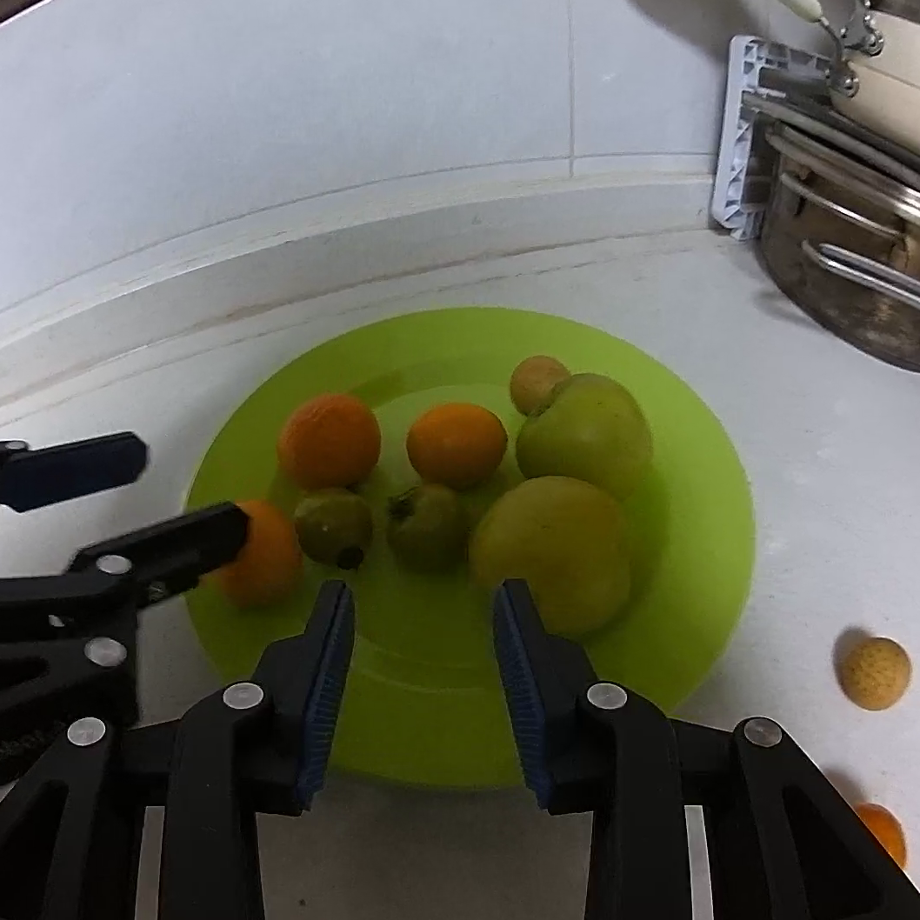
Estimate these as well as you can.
<question>Would 'it's to the right of the small green fruit located at (330, 517)' be a correct hint for locating the small brownish-yellow fruit located at (534, 380) in this photo?</question>
<answer>Yes.</answer>
<question>With left and right reversed by mistake, which of the small brownish-yellow fruit located at (534, 380) or the small green fruit located at (330, 517) would be picked as 'the one on the right'?</question>
<answer>The small green fruit.</answer>
